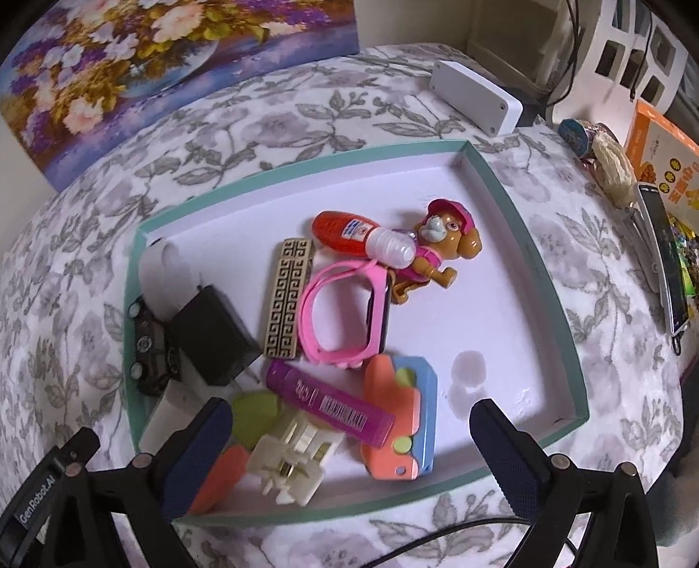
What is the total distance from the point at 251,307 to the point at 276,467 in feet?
0.359

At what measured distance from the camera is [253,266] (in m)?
0.201

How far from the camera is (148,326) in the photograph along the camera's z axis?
0.517 ft

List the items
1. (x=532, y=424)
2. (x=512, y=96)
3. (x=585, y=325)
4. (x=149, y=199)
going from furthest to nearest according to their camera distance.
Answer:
1. (x=149, y=199)
2. (x=512, y=96)
3. (x=585, y=325)
4. (x=532, y=424)

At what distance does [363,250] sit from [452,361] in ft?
0.289

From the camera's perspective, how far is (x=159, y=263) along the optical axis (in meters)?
0.158

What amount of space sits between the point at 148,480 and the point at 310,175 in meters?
0.216

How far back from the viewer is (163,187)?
25.2 cm

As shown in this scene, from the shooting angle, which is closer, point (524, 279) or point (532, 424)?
point (532, 424)

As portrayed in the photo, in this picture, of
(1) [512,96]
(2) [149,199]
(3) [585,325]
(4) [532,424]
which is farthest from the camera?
(2) [149,199]

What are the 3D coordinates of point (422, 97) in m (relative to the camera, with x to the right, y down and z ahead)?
(0.085, -0.226, 0.283)

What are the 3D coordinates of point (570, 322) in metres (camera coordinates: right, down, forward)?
(0.173, 0.024, 0.174)

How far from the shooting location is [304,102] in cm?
28.5

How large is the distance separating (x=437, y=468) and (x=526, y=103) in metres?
0.363

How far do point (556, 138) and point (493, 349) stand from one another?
305 mm

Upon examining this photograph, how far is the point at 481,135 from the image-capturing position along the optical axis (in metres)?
0.255

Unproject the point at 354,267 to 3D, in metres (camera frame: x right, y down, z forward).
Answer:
(0.002, -0.008, 0.149)

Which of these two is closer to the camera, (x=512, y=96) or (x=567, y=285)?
(x=567, y=285)

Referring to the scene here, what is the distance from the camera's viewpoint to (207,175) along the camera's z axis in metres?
0.249

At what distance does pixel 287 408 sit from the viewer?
153 millimetres

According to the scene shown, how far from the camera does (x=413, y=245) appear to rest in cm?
15.1

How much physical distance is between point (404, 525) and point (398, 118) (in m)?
0.354
